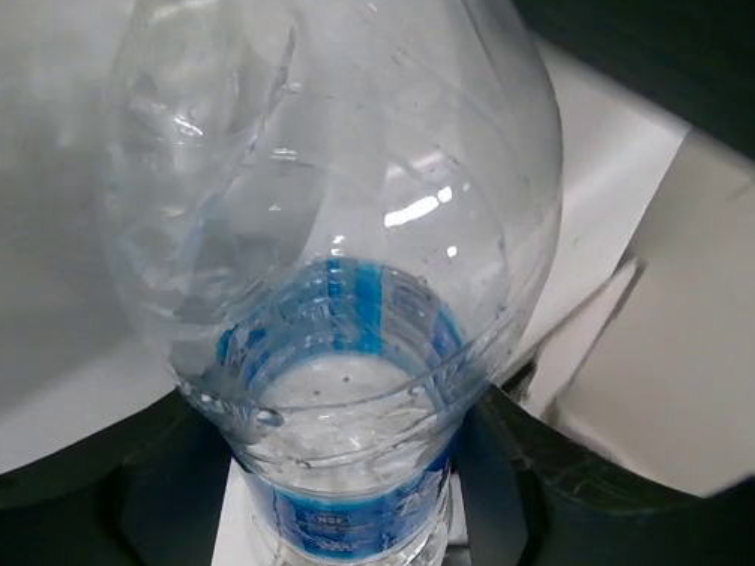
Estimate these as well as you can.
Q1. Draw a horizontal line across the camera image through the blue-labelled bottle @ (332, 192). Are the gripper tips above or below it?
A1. Below

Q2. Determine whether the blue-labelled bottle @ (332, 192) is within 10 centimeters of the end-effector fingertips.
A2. Yes

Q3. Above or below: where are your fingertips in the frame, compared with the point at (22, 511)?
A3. Above

